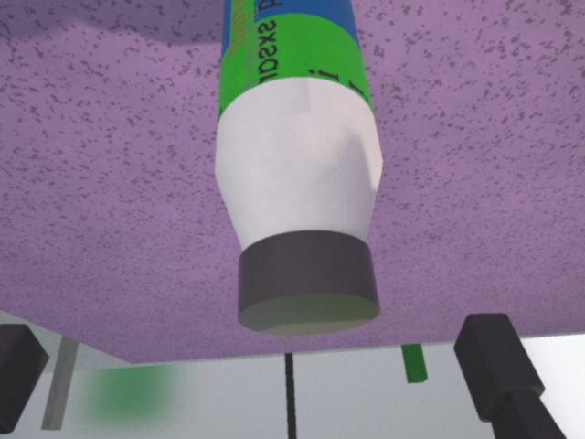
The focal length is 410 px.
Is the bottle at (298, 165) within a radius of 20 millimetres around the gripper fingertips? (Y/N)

N

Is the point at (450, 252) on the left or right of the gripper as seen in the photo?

Pretty sure it's right.

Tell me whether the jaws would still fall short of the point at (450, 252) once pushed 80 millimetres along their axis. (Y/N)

Y

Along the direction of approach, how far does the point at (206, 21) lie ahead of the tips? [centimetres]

About 11.2 centimetres, forward only.

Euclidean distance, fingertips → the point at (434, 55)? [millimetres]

It's 145 millimetres.

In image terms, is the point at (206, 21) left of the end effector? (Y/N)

Y

